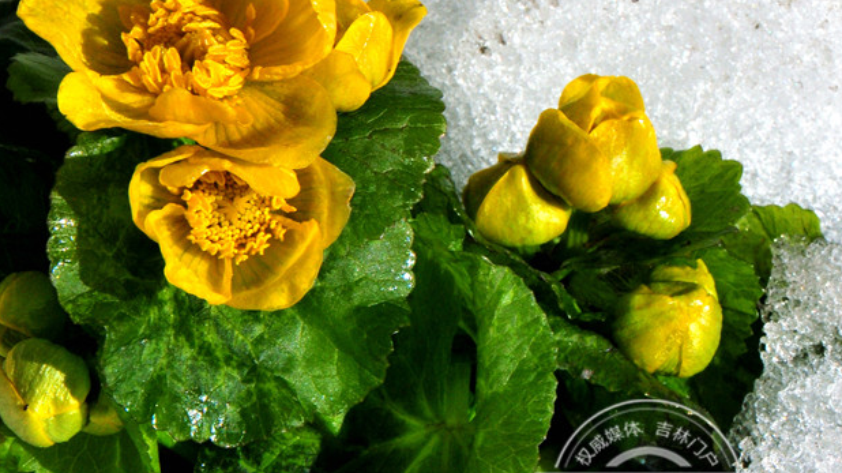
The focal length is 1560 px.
dist the green leaf at 395,465 to the yellow flower at 194,41? Give it in cm.
Answer:
7.3
Can you tell me whether the yellow flower at 194,41 or the green leaf at 395,465 is closer to the camera?
Answer:
yellow flower
Tell me how wide the veined leaf at 232,344 is. Give it in cm.
Answer:
4.2
